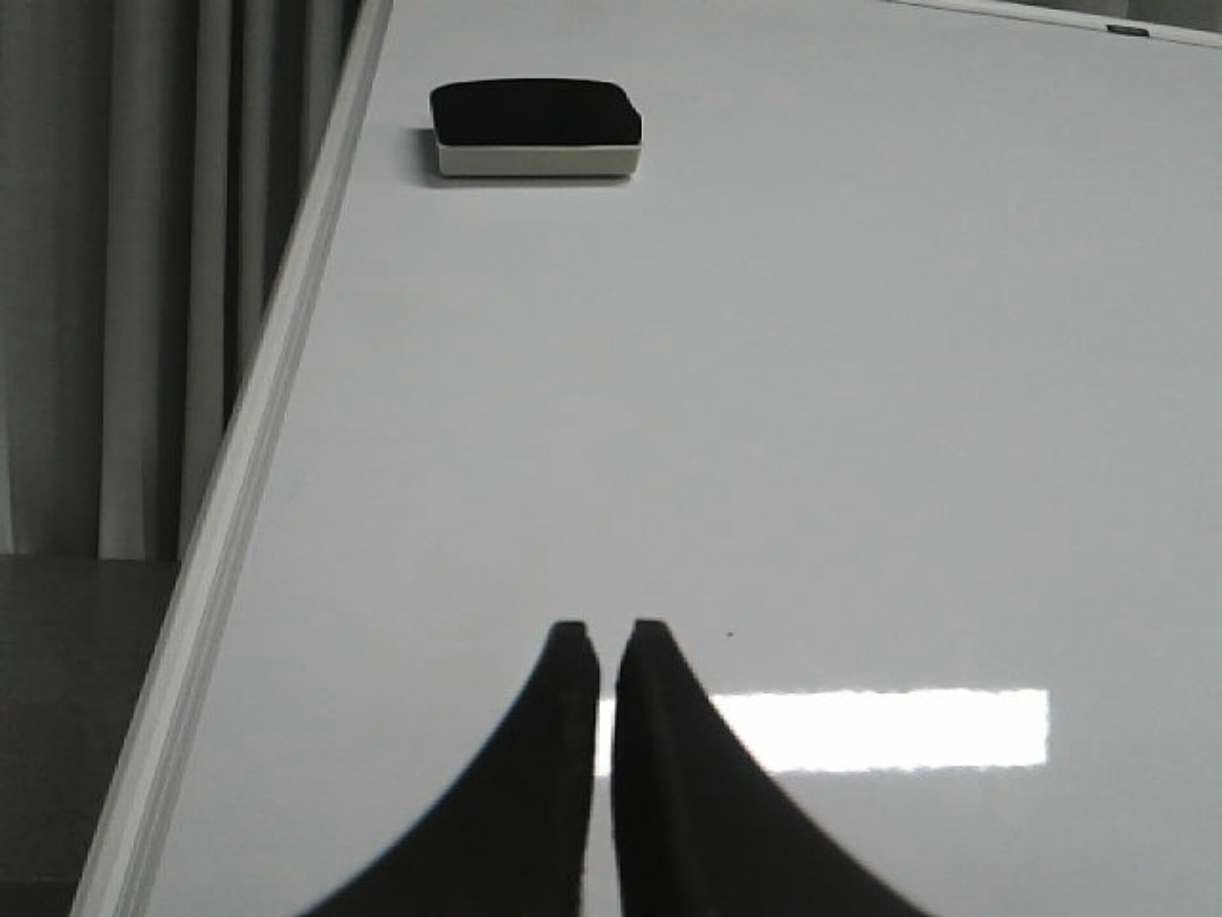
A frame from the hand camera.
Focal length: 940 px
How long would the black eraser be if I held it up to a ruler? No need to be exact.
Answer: around 11 centimeters
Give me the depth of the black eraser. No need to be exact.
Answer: around 48 centimeters
